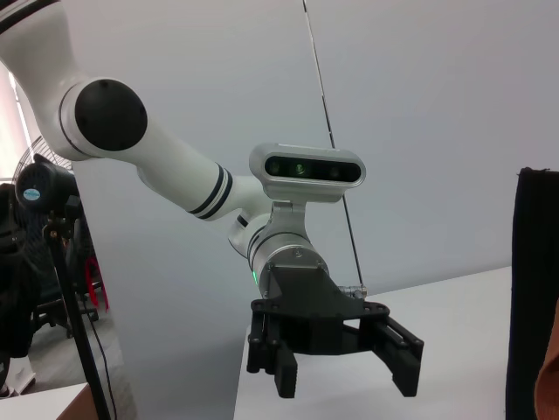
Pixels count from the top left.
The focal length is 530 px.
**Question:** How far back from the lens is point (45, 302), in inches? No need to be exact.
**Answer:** approx. 109 in

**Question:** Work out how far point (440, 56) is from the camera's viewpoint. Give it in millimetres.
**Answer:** approx. 774 mm

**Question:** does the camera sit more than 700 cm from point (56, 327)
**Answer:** no

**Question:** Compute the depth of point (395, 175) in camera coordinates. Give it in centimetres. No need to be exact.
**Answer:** approx. 80 cm

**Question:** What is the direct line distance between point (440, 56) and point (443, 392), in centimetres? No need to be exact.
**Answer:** approx. 48 cm

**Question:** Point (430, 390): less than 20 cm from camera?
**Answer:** no

